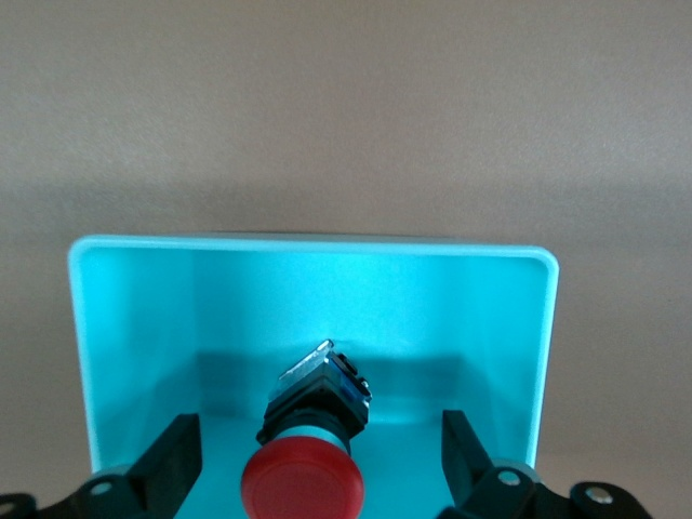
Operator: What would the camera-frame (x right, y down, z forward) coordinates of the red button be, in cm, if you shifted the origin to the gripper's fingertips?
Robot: (-0.5, 0.1, -4.1)
